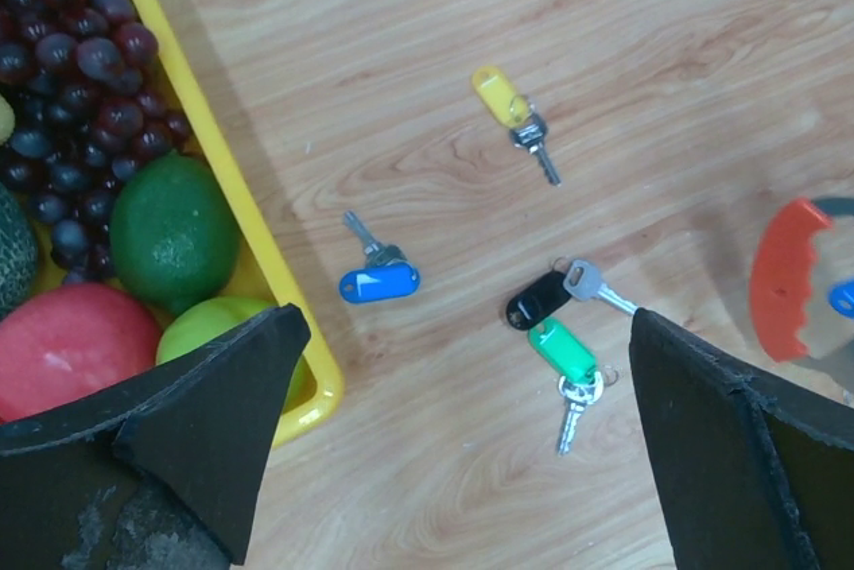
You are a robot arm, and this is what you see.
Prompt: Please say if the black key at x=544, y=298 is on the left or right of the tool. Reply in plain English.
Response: Relative to the gripper, the black key at x=544, y=298 is on the right.

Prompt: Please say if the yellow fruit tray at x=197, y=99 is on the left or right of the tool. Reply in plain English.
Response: Relative to the gripper, the yellow fruit tray at x=197, y=99 is on the left.

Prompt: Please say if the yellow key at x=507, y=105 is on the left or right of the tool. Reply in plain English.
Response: Relative to the gripper, the yellow key at x=507, y=105 is on the right.

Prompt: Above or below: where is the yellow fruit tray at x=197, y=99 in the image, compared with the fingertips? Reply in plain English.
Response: In the image, the yellow fruit tray at x=197, y=99 is above the fingertips.

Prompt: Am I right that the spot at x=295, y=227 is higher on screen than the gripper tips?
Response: Yes.

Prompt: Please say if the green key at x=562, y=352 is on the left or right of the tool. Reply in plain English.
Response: Relative to the gripper, the green key at x=562, y=352 is on the right.

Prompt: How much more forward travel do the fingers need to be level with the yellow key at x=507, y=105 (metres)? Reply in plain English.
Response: To be level with the yellow key at x=507, y=105, the gripper must still advance 0.238 m.

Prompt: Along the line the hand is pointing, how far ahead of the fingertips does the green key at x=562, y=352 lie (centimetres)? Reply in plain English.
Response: To be level with the green key at x=562, y=352, the gripper must still advance 9.4 cm.

